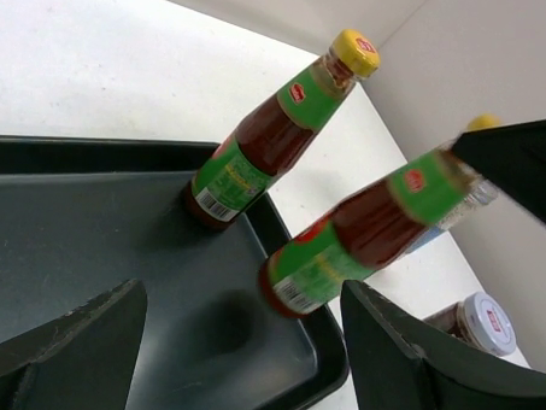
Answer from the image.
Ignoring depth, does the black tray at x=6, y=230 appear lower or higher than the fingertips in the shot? higher
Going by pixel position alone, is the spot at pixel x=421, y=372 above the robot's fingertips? no
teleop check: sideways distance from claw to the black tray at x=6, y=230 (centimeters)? left 15.3
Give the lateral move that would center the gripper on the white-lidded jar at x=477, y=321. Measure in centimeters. right 20.3
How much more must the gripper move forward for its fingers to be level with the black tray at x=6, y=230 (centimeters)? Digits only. 10.8
